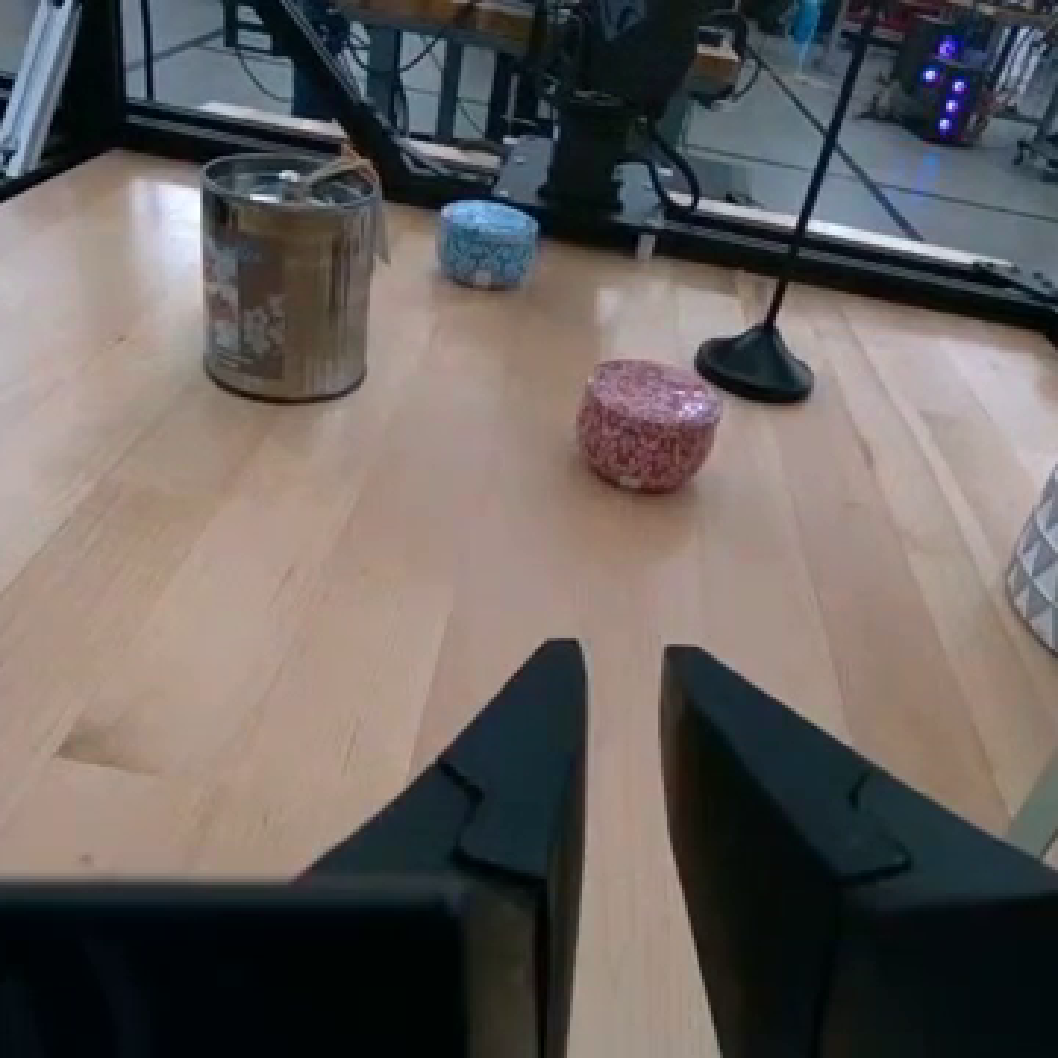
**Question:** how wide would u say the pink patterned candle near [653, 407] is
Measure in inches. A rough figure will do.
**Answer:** The pink patterned candle near [653, 407]: about 2 inches.

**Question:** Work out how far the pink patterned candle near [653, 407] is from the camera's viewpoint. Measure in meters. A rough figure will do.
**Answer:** The depth is 0.41 meters.

